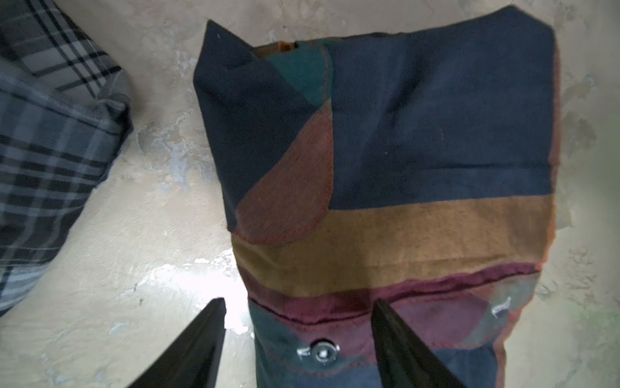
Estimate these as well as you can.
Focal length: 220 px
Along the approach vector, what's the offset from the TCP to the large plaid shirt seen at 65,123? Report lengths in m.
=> 0.033 m
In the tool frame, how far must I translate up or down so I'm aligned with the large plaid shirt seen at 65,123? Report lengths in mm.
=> up: 69 mm
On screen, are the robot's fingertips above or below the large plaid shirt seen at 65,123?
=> below
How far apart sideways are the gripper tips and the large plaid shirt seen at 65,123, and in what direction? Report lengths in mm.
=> left: 96 mm
